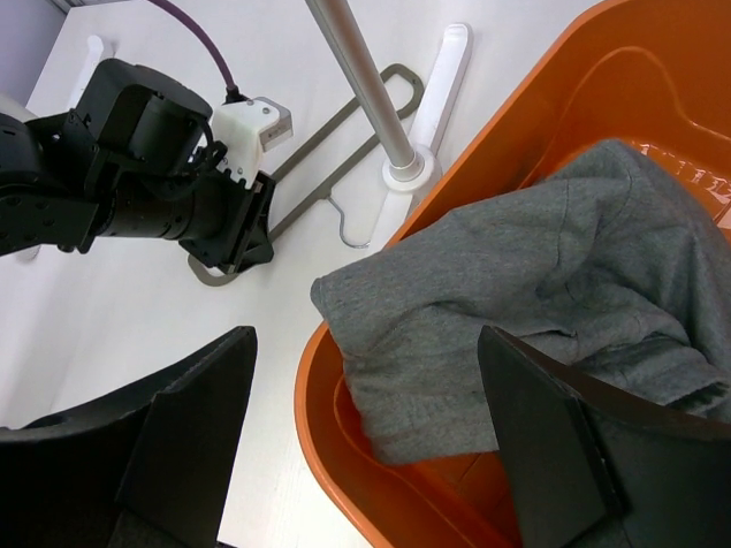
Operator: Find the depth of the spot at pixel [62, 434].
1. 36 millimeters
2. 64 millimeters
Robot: 2.
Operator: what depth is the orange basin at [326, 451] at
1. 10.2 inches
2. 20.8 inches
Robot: 1.
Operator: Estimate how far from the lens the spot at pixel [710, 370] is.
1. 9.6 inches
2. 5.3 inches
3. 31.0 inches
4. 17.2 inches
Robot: 1.
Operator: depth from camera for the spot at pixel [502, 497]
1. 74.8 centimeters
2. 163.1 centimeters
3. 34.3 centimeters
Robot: 3.
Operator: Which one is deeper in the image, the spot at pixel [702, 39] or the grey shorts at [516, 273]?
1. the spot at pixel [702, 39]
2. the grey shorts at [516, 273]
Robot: 1.
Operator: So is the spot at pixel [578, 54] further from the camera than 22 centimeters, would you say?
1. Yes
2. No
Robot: 1.
